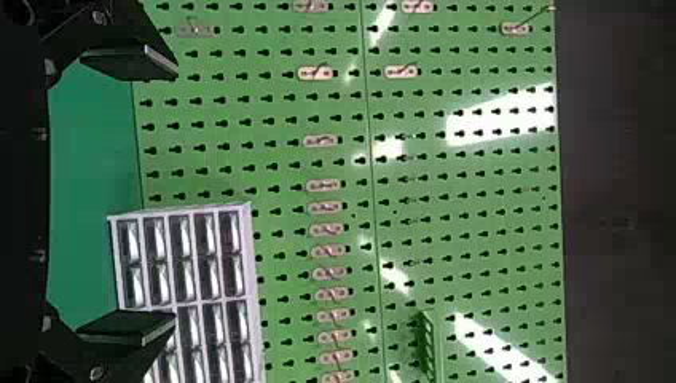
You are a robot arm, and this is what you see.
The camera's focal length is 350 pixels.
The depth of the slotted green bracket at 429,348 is 78.6 centimetres.
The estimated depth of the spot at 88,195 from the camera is 52.1 centimetres.
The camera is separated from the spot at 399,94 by 81.5 centimetres.
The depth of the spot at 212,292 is 60.1 centimetres.
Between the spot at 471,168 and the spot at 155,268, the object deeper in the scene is the spot at 471,168.
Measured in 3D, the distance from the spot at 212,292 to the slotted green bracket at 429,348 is 50.3 centimetres.
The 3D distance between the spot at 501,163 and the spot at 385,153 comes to 30.0 centimetres.
